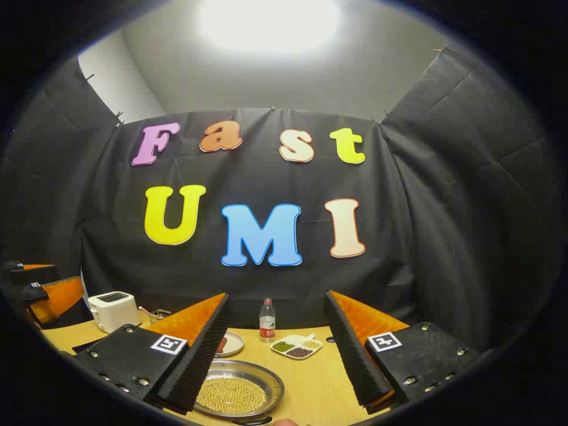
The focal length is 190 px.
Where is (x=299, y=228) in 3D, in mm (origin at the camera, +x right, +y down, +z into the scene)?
(67, 79, 835)

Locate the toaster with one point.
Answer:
[113,309]

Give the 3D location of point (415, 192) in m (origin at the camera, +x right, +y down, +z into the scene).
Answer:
(0.682, -0.123, 0.807)

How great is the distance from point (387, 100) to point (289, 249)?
2573 mm

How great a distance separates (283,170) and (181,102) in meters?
2.313

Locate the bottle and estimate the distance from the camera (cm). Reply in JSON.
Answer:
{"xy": [267, 320], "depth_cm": 58.0}

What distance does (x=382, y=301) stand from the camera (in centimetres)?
70.0

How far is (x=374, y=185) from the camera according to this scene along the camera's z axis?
92.8cm

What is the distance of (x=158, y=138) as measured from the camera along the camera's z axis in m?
0.880

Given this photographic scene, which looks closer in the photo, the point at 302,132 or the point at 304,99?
the point at 302,132

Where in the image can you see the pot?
[240,390]

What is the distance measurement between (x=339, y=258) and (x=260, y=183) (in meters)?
0.536

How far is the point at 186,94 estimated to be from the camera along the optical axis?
1.831m

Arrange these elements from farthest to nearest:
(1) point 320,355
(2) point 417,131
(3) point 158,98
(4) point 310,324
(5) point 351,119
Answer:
(3) point 158,98 > (5) point 351,119 > (2) point 417,131 > (4) point 310,324 > (1) point 320,355

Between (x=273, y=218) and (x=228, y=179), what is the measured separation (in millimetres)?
309

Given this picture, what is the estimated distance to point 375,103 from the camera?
6.389ft

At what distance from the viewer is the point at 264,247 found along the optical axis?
78.8cm

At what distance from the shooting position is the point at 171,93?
67.98 inches

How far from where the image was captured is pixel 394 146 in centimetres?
99.1

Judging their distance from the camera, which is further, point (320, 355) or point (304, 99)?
point (304, 99)
